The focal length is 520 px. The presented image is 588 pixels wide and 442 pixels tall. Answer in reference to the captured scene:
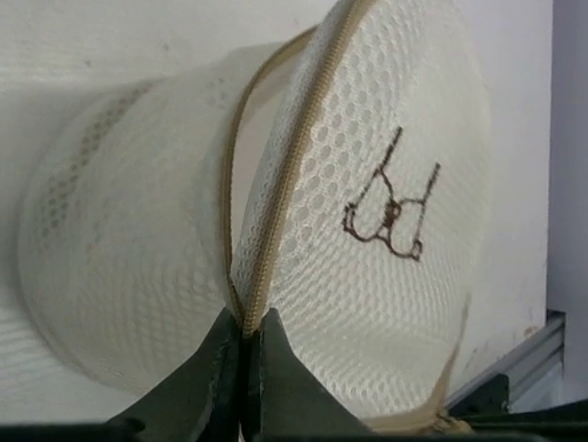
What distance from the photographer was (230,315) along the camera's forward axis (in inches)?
5.09

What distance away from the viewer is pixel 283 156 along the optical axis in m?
0.122

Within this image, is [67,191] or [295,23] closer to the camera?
[67,191]

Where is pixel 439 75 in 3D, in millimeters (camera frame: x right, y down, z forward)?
(50, -50, 180)

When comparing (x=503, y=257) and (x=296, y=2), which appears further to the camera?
(x=503, y=257)

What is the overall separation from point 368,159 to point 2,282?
0.550 feet

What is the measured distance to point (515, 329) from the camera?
0.621 meters

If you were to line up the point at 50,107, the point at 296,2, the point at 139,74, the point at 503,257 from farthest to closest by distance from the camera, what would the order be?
the point at 503,257
the point at 296,2
the point at 139,74
the point at 50,107

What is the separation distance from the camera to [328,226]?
0.157 m

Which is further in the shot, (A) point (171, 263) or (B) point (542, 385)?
(B) point (542, 385)

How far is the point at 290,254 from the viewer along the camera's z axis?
14.7 centimetres

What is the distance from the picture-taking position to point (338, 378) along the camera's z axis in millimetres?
174

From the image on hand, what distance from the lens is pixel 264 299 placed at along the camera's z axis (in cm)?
12.0

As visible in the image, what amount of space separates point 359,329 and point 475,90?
10.3 cm

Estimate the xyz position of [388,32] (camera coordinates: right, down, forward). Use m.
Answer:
(0.027, -0.054, 0.151)

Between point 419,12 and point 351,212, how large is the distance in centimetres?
6.5

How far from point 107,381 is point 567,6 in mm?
703

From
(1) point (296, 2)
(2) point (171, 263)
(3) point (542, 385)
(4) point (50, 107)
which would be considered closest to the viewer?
(2) point (171, 263)

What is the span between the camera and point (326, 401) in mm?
81

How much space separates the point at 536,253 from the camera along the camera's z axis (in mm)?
654

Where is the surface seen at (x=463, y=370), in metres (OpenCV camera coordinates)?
(0.175, 0.154, 0.535)

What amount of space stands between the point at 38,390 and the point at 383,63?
207 millimetres

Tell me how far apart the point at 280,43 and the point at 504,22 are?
33.4cm
